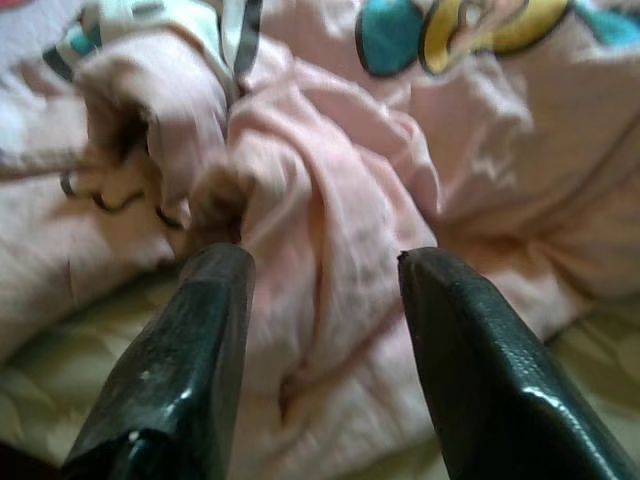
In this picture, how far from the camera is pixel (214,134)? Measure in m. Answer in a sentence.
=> Along the camera's viewing axis, pixel (214,134) is 0.193m out.
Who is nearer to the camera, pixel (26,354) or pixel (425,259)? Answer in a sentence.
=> Looking at pixel (26,354) and pixel (425,259), what sits nearer the lens is pixel (425,259).
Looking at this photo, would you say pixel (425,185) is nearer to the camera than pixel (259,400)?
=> no
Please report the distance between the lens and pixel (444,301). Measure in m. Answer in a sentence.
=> Pixel (444,301) sits 0.072m from the camera.
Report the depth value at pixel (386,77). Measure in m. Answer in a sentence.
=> The camera depth at pixel (386,77) is 0.220m.
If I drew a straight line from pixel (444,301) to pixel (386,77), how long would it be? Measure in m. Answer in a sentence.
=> As the crow flies, pixel (444,301) to pixel (386,77) is 0.179m.
